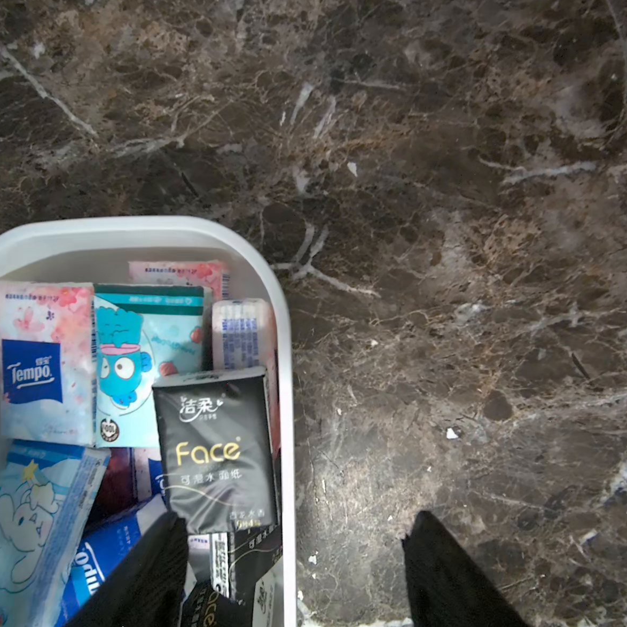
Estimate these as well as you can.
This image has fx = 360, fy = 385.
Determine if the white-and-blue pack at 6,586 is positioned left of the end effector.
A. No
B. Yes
B. Yes

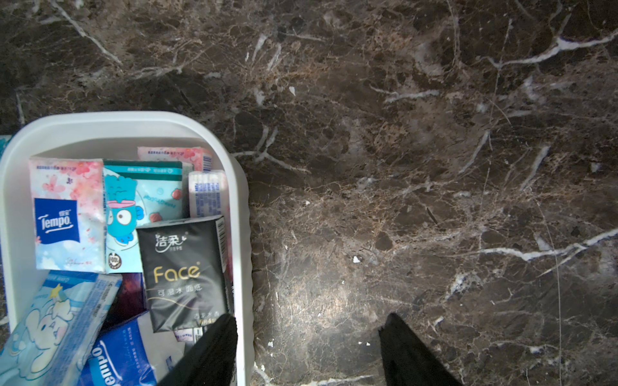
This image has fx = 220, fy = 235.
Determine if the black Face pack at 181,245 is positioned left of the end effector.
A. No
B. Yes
B. Yes

